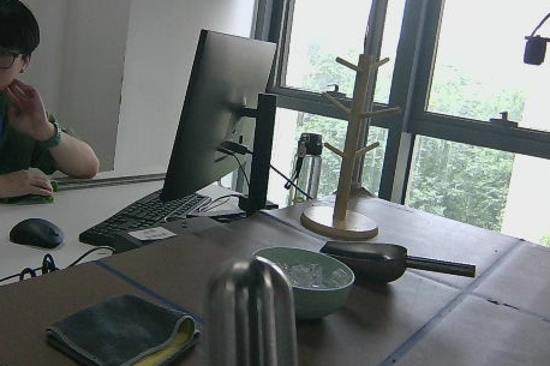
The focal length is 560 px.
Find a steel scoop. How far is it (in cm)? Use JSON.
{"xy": [382, 262], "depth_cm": 82.4}
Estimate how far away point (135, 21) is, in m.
2.360
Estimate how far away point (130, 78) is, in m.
2.394
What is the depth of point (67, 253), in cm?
105.7
